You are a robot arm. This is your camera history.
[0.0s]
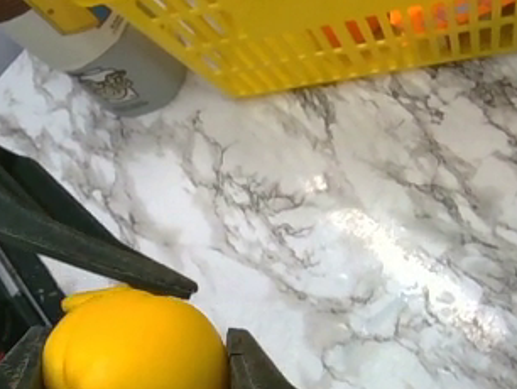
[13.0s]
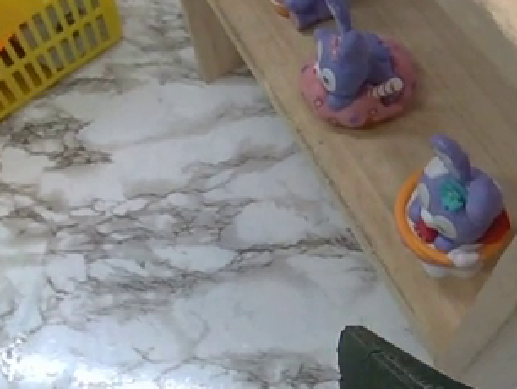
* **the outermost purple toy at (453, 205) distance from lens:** 11.5 in
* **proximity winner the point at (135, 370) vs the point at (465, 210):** the point at (465, 210)
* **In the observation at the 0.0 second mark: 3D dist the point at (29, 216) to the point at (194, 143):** 19.8 in
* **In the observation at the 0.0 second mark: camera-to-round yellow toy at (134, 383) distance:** 4.4 in
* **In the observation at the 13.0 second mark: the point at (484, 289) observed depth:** 9.7 in
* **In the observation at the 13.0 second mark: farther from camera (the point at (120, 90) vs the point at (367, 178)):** the point at (120, 90)
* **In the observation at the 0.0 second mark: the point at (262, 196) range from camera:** 23.9 in
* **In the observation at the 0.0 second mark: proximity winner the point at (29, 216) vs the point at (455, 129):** the point at (29, 216)
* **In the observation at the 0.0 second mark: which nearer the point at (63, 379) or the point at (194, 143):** the point at (63, 379)
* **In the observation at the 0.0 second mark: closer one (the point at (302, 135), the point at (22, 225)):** the point at (22, 225)
